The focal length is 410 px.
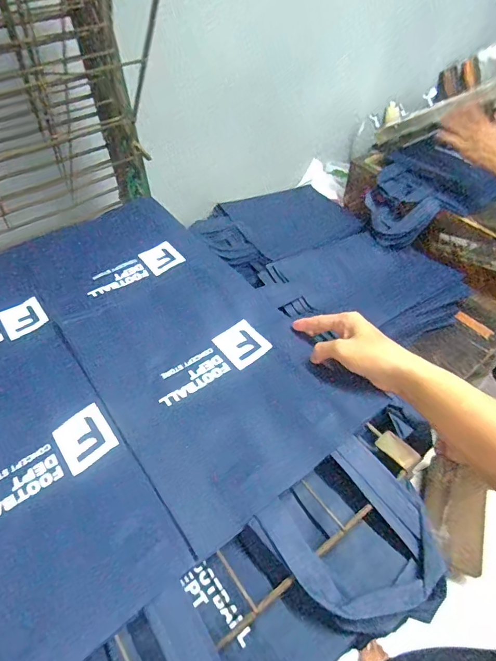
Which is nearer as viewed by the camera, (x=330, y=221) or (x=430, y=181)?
(x=430, y=181)

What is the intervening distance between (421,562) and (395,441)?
4.35 inches

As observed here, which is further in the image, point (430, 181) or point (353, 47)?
point (353, 47)

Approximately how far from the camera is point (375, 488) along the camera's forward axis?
400 millimetres

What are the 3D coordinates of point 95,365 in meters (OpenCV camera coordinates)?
(-0.181, 0.041, 0.493)

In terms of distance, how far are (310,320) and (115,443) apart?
26.2 centimetres

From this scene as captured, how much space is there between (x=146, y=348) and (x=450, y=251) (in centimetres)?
84.6

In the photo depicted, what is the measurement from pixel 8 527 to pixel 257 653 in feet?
0.81

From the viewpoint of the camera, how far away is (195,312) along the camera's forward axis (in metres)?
0.57

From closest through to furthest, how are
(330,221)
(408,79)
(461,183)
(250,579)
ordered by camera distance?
(250,579)
(461,183)
(330,221)
(408,79)

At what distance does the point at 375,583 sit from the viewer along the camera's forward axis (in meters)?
0.36

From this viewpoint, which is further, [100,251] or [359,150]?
[359,150]

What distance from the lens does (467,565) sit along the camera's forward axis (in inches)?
49.31

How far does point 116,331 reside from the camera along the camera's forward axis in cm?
53.8

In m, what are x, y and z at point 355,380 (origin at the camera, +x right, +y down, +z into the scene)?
(0.121, 0.056, 0.466)

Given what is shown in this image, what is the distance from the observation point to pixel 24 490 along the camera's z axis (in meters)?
0.40

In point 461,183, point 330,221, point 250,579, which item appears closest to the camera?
point 250,579

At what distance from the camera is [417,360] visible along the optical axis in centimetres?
42.9

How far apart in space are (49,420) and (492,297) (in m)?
1.01

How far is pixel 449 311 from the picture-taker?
970 millimetres

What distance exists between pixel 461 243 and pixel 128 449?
3.056ft

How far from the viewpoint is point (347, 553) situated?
0.38m

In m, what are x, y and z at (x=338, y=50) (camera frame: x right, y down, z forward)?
(0.268, -0.831, 1.229)
